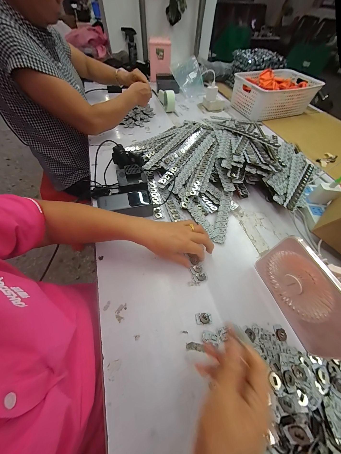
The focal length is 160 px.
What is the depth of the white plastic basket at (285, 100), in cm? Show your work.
Edges: (232, 92), (324, 84)
Physical span ≈ 47.0 cm
Apparent span = √((324 − 232)² + (92 − 84)²) = 92 px
Distance from the camera = focal length × physical span / apparent span = 160 × 47.0 / 92 = 81.7 cm
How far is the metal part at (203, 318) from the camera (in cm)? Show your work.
Edges: (195, 318), (211, 318)
Physical span ≈ 3.0 cm
Apparent span = 211 − 195 = 16 px
Distance from the camera = focal length × physical span / apparent span = 160 × 3.0 / 16 = 30.0 cm
